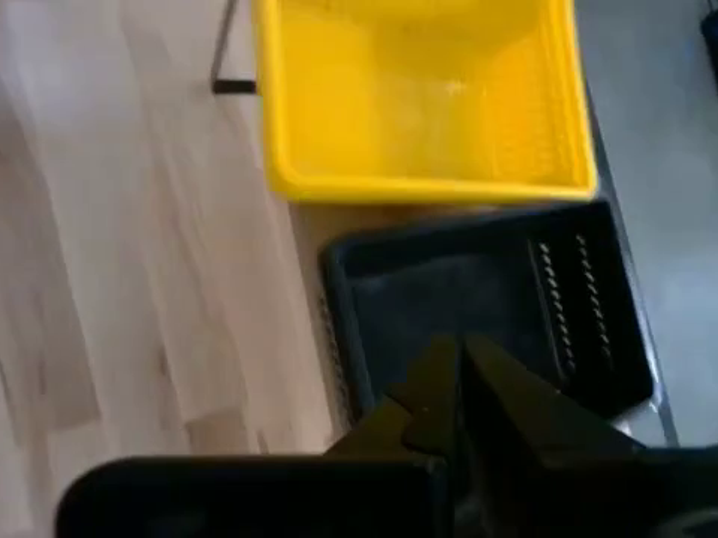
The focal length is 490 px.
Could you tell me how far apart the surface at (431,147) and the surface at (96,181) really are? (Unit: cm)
22.6 cm.
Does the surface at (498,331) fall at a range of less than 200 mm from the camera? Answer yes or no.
No.
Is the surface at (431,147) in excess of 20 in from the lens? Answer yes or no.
No.
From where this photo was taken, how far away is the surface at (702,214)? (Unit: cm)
174.3 cm.
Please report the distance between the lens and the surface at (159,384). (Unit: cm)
33.9 cm.
